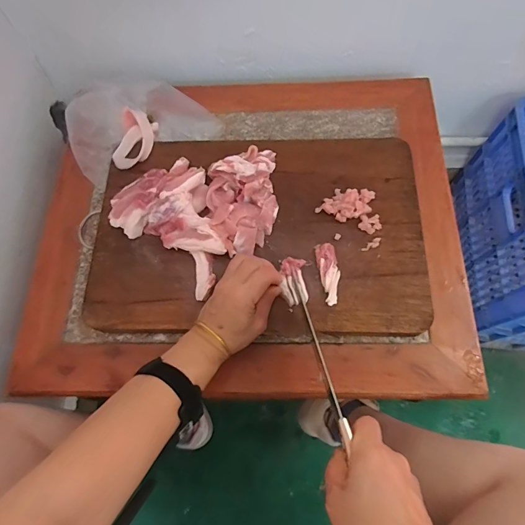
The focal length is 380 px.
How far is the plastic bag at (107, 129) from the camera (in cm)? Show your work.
Opposite edges: (79, 168), (207, 109)
Real span ~ 24.1 cm
Span in the image = sqrt((207 - 79)**2 + (168 - 109)**2) = 141 px
Distance from the camera = focal length * real span / span in the image = 380 * 24.1 / 141 = 65.0 cm
